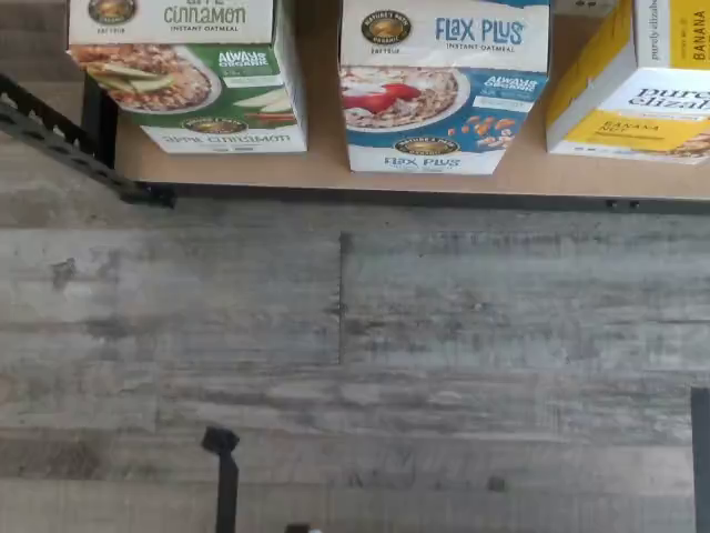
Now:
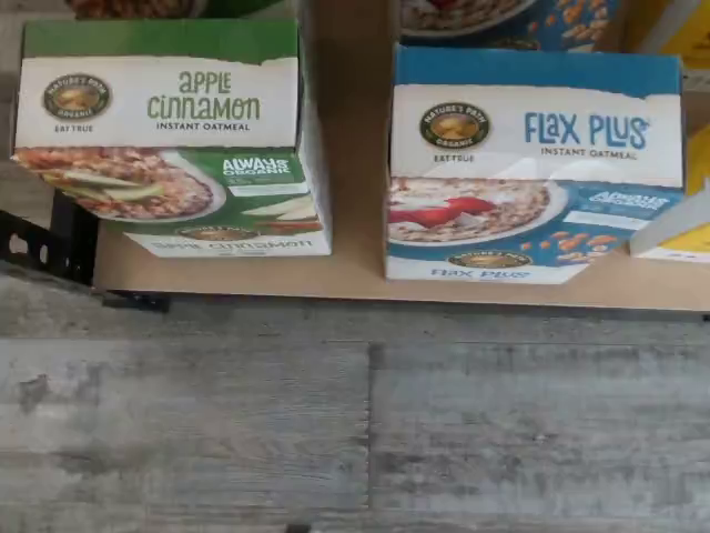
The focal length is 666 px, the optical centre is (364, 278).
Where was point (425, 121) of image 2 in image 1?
[365, 24]
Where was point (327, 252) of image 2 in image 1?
[304, 149]
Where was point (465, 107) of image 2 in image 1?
[394, 13]
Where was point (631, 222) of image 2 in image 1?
[520, 105]
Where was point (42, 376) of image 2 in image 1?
[70, 260]
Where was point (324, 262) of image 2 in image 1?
[302, 160]
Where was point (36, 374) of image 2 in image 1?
[65, 258]
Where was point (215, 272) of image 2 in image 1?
[213, 167]
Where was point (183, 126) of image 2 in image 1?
[190, 28]
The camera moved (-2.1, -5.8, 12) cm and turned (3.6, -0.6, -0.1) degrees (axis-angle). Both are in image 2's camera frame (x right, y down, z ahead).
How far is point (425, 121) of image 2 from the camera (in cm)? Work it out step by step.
Match in image 1: (365, 24)
Lens distortion: small
Without the rotation = (365, 24) rotated by (-3.6, 0.6, 0.1) degrees = (372, 71)
Shift in x = 372 - 425 = -53 px
Pixels from centre = 372 - 364 = 8 px
Depth = (focal length · move right - pixels from centre · move ahead) / shift = (666 · (-2.1) - 8 · 12) / (-53) = (-1398.6 - 96) / (-53) = -1494.6 / (-53) = 28.2 cm
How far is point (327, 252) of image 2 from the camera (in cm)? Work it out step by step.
Match in image 1: (304, 149)
Lens distortion: small
Without the rotation = (304, 149) rotated by (-3.6, 0.6, 0.1) degrees = (312, 192)
Shift in y = 192 - 252 = -60 px
Pixels from centre = 192 - 278 = -86 px
Depth = (focal length · move down - pixels from centre · move ahead) / shift = (666 · (-5.8) - (-86) · 12) / (-60) = (-3862.8 - (-1032)) / (-60) = -2830.8 / (-60) = 47.2 cm
